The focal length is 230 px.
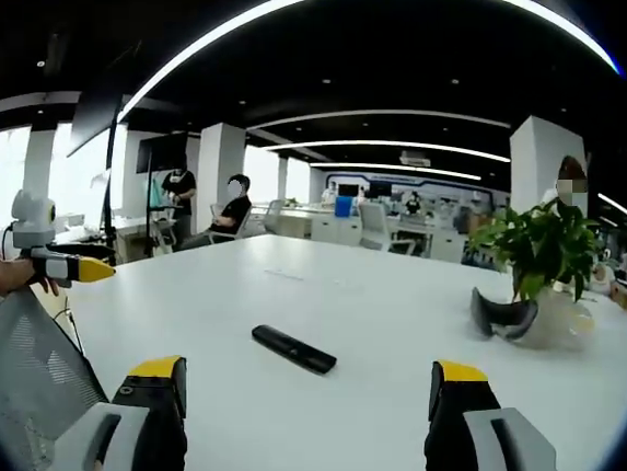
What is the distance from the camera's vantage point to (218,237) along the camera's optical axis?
219.5cm

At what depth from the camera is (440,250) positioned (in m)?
2.45

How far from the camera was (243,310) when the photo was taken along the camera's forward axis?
447 mm

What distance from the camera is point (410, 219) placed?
3.32 metres

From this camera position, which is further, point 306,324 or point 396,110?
point 396,110

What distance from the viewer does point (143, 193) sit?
338.1 cm

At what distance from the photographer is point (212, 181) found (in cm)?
392.3

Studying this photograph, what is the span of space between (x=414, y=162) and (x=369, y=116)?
213.7 centimetres

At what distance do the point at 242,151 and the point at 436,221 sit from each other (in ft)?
12.45

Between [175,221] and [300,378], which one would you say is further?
[175,221]

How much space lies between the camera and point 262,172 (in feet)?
17.98

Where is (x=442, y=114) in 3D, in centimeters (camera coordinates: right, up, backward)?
(204.2, 194.3, -288.4)

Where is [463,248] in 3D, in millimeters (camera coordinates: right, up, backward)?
(1735, -116, -2273)

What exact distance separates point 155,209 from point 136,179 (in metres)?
2.50

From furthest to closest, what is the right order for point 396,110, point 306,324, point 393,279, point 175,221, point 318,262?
point 396,110 > point 175,221 > point 318,262 > point 393,279 > point 306,324

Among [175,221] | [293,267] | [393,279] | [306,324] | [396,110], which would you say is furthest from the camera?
[396,110]

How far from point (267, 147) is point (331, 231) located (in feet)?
11.15

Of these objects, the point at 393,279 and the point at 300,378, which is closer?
the point at 300,378

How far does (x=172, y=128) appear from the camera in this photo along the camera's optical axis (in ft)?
11.95

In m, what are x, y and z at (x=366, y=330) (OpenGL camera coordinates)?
(0.101, -0.178, -0.405)

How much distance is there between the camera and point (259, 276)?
661 millimetres

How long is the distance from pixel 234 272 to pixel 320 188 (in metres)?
5.37

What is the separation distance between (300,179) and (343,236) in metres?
3.19
